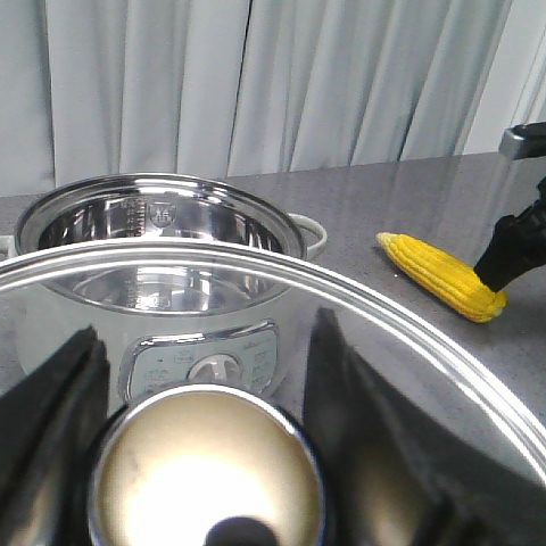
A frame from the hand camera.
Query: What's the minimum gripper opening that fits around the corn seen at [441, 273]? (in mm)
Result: Maybe 48 mm.
